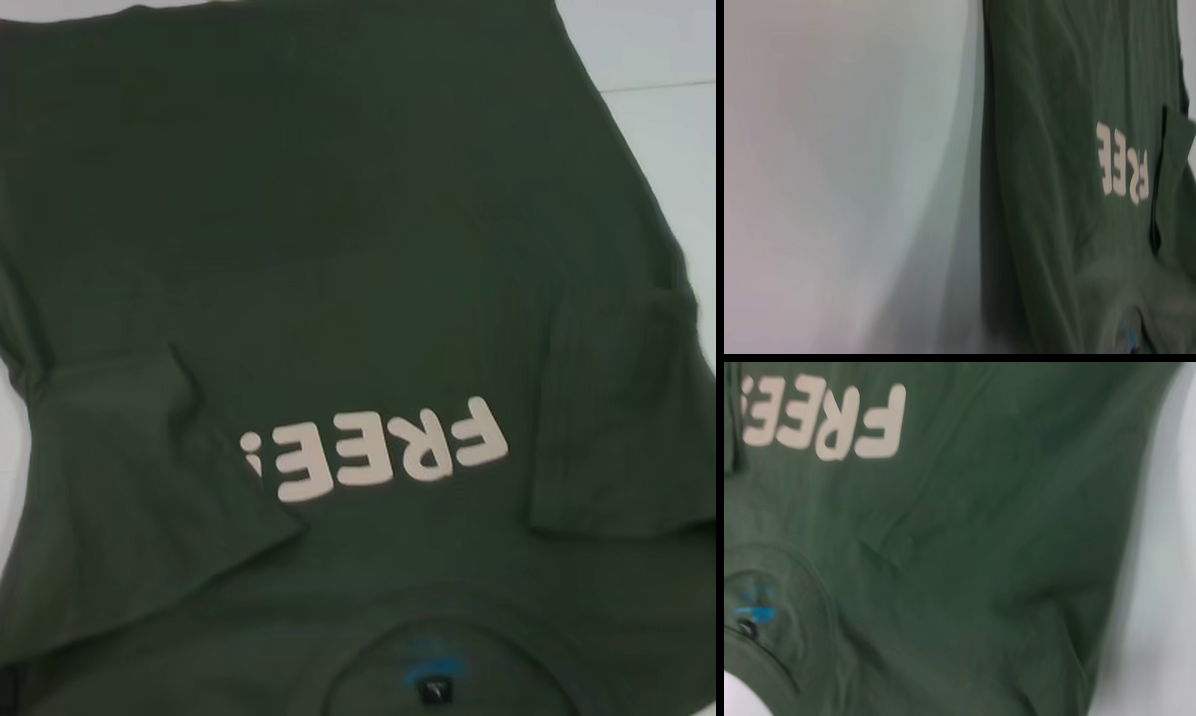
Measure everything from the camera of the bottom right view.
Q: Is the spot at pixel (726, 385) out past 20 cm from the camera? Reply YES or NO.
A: YES.
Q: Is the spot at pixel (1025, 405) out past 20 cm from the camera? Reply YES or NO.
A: YES.
